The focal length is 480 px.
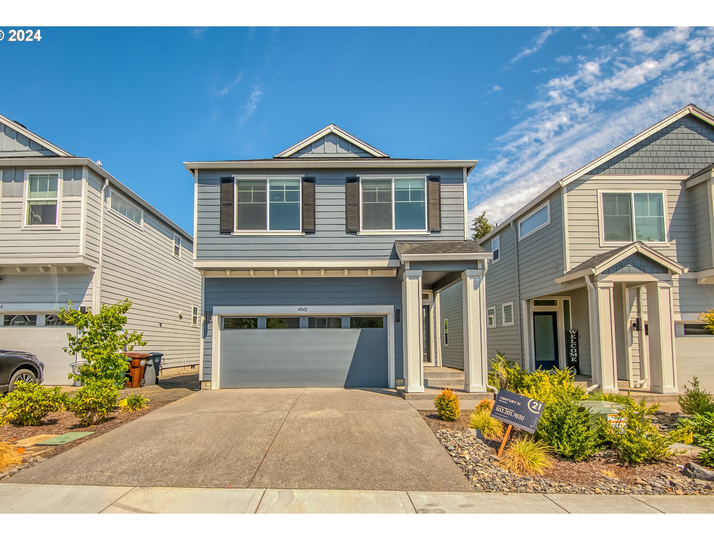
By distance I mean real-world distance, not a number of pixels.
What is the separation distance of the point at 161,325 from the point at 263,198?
888 centimetres

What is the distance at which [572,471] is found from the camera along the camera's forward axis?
6433mm

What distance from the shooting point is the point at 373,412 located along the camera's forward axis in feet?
30.2

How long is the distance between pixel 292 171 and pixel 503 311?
32.1ft

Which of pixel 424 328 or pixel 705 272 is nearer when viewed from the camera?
pixel 705 272

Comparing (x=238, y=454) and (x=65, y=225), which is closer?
(x=238, y=454)

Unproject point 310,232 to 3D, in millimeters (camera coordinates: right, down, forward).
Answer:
(-1190, -893, 12346)

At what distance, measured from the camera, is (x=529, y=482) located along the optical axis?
5.99 meters

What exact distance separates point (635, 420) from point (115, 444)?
7740mm

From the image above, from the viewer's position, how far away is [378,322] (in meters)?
12.5

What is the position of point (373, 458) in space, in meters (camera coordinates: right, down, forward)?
(0.24, 2.70, 6.76)

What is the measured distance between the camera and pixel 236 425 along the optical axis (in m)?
8.27

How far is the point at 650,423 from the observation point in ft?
28.4

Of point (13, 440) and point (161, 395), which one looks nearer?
point (13, 440)

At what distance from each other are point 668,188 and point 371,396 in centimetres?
982

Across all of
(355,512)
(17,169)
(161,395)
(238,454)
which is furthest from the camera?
(17,169)

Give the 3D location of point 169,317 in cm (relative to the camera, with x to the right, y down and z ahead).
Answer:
(-760, 204, 1938)

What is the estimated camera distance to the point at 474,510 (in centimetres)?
512

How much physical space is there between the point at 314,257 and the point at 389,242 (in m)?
1.96

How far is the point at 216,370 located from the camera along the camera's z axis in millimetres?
12198

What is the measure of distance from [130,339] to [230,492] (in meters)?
4.68

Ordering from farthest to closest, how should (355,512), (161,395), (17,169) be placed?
(17,169) → (161,395) → (355,512)

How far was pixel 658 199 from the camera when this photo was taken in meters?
13.0
